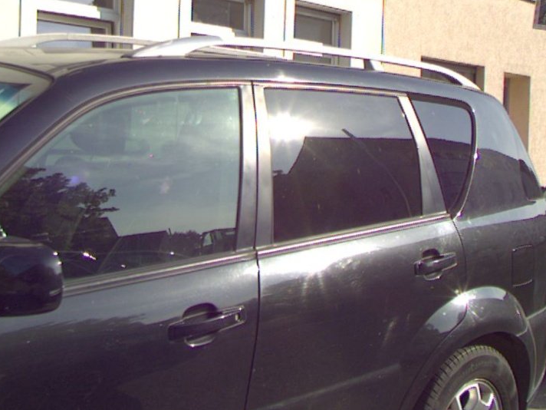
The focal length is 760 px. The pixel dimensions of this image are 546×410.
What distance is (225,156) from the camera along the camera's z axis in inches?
88.3

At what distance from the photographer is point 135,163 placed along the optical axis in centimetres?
197

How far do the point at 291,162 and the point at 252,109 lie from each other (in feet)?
0.63

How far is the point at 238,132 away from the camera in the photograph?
7.44 feet

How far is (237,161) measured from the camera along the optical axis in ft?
7.38

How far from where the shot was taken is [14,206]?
3.27 m

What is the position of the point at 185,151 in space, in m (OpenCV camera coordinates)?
(-0.24, -0.14, 2.09)

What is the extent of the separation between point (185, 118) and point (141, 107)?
243 mm

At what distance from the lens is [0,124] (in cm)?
179

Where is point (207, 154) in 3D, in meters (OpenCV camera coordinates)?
(-0.19, -0.14, 2.18)

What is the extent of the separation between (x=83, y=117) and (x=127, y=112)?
0.37ft

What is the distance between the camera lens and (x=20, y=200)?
129 inches

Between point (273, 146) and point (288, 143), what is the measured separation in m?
0.05

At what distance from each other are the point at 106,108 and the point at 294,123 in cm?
68

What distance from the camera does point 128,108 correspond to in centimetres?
197

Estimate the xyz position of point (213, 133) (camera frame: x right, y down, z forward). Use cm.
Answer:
(-18, -21, 226)

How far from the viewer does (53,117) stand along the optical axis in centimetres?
179

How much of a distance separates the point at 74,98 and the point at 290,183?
851 mm
